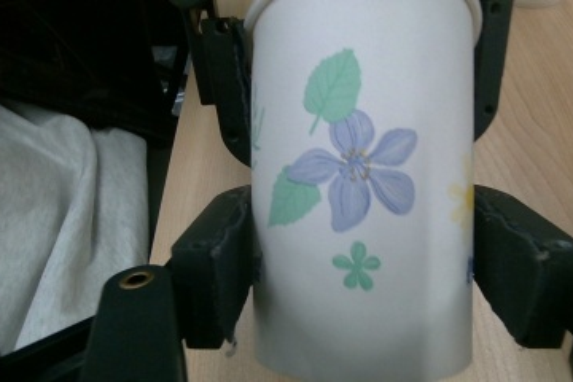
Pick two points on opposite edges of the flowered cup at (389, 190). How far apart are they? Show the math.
Physical size ≈ 4.7 cm
Edge pixels: (253, 190), (471, 190)
Apparent size = 471 − 253 = 218 px
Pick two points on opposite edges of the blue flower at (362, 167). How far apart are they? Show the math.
Physical size ≈ 2.1 cm
Edge pixels: (329, 129), (403, 214)
Apparent size = √((403 − 329)² + (214 − 129)²) = 113 px
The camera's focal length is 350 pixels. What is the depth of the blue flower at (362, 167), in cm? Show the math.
Depth = focal length × physical size / apparent size = 350 × 2.1 / 113 = 6.5 cm
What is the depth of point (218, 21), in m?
0.08
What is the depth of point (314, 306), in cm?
6.7
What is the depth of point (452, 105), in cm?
6.9
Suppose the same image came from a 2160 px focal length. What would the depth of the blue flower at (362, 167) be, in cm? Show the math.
Depth = focal length × physical size / apparent size = 2160 × 2.1 / 113 = 40.1 cm
